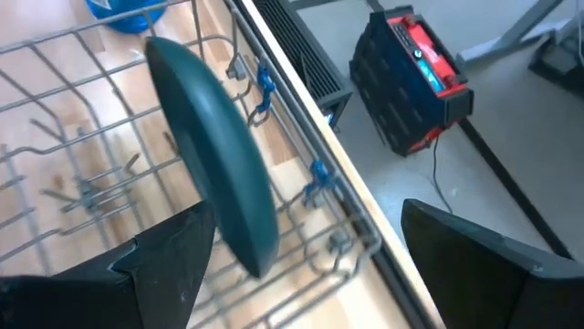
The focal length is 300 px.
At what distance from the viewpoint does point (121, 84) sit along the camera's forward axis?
15.12 inches

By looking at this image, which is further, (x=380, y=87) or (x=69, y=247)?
(x=380, y=87)

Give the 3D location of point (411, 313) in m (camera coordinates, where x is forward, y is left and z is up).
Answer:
(0.307, -0.126, -0.158)

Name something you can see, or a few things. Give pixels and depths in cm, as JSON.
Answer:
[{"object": "plate", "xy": [219, 164], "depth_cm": 15.7}]

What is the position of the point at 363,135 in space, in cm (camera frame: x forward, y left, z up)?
(138.1, -33.7, 12.1)

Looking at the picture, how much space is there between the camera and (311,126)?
375mm

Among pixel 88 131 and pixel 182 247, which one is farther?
pixel 88 131

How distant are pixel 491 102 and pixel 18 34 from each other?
5.953ft

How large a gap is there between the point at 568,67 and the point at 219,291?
2.077 m

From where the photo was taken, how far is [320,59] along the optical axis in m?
0.815

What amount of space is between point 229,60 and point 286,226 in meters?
0.244

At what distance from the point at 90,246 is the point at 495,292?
0.351 m

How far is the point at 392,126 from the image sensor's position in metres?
1.293

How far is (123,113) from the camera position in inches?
14.51

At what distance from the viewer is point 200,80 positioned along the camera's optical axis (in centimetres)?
16.4

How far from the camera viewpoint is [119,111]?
1.211 feet

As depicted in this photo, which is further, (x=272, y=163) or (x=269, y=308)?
(x=272, y=163)

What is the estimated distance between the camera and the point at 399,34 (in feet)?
3.633
